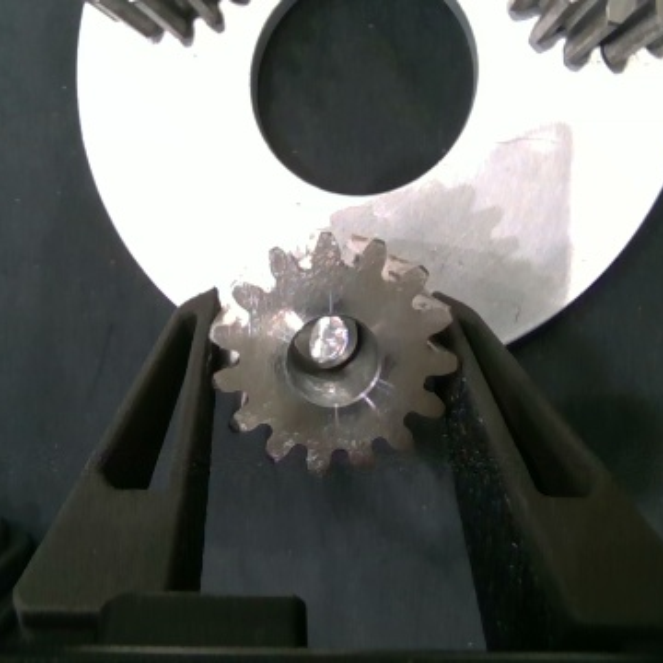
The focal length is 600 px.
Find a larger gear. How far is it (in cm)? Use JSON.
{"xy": [328, 339], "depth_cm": 10.6}
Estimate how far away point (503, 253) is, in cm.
14.0
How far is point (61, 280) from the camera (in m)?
0.166
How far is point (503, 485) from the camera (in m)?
0.080
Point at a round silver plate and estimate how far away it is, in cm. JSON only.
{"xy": [516, 220], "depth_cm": 13.8}
